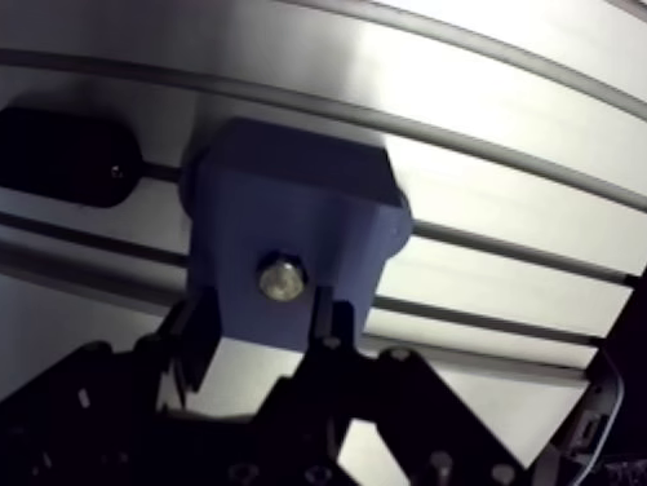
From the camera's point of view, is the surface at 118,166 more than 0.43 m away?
No
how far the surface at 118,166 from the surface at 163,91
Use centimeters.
About 4.4 cm
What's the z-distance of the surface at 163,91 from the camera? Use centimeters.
About 22.7 cm
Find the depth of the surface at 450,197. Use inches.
About 9.8 in
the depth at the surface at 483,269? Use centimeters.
About 26.8 cm
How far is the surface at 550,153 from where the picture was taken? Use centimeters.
About 23.4 cm
